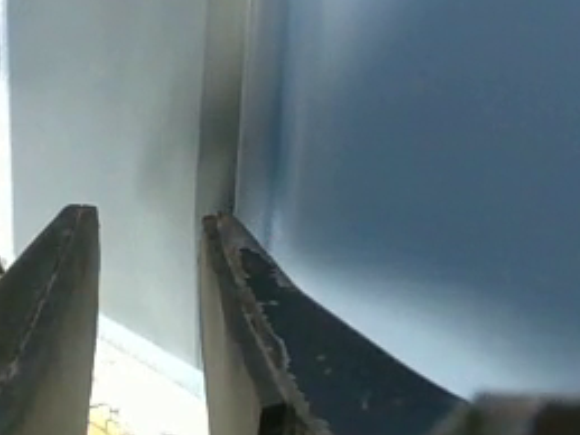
Query: Compare the depth of the spot at <440, 380> and the spot at <189, 348>. Which is farther?
Result: The spot at <189, 348>.
Query: How far away does the spot at <547, 254> sit from the point where this was shot? Roughly is fine.
Result: Roughly 13cm.
Query: Give me the range from the camera to the spot at <547, 133>. Roughly is fine.
Result: Roughly 13cm.
